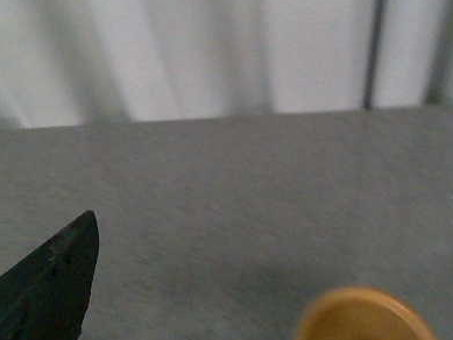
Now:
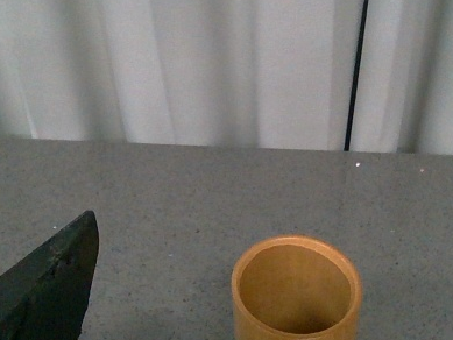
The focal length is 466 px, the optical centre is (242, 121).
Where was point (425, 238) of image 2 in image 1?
out of view
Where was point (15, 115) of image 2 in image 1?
[0, 102]
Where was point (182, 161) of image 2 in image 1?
[192, 140]
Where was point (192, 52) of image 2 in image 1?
[189, 21]
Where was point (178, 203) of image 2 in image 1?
[196, 194]
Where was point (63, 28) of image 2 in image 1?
[35, 7]
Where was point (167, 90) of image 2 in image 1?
[165, 65]
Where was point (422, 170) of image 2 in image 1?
out of view
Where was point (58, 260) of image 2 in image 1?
on the gripper
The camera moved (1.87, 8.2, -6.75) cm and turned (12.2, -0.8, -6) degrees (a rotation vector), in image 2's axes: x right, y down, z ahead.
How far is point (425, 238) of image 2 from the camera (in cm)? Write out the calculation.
In image 1: out of view, so can't triangulate
Depth: about 48.7 cm
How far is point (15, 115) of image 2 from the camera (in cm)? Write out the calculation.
In image 1: (0, 102)
Lens distortion: small
Corrected for the turn = (0, 102) rotated by (-12.2, 0.8, 6) degrees = (4, 176)
Parallax in y = 176 - 115 = 61 px
Pixels from centre = 176 - 121 = 55 px
Depth = (focal length * move down - pixels from centre * move ahead) / parallax = (466 * 8.2 - 55 * (-6.75)) / 61 = (3821.2 - (-371.25)) / 61 = 4192.45 / 61 = 68.7 cm
